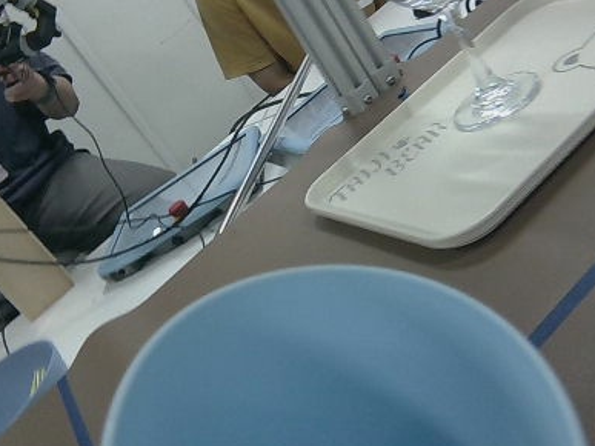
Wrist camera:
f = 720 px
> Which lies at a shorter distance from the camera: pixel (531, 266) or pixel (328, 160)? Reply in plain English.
Pixel (531, 266) is the nearer one.
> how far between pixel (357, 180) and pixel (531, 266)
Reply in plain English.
Estimated: 22.9 cm.
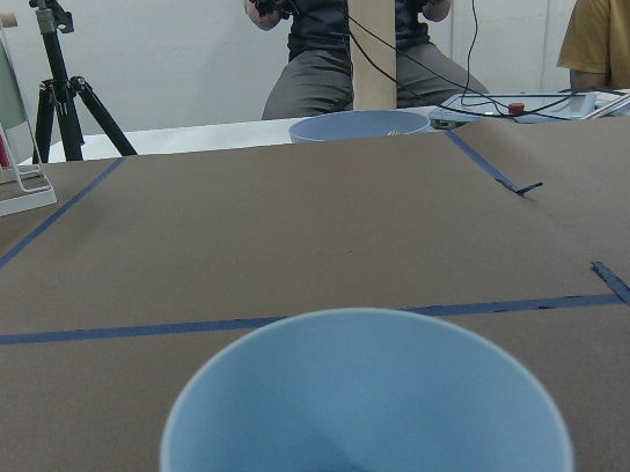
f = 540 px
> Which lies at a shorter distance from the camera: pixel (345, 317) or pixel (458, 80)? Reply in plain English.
Pixel (345, 317) is the nearer one.
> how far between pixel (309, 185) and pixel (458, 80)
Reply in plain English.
Estimated: 105.1 cm.
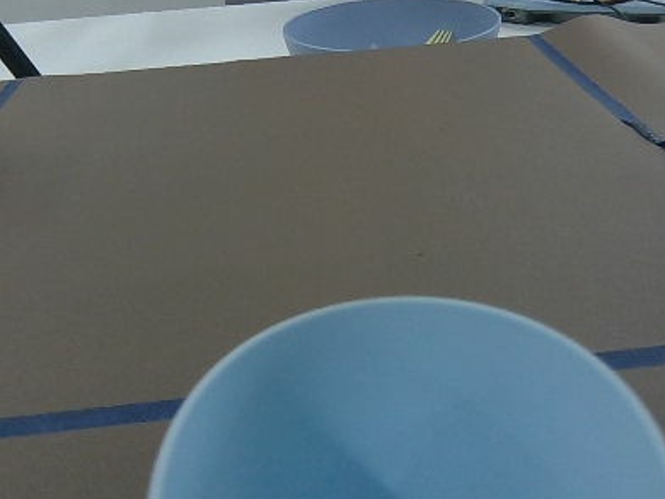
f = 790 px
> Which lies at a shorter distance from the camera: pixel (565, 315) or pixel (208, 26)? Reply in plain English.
Pixel (565, 315) is the nearer one.
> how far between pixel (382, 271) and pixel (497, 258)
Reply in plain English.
Estimated: 4.9 cm.
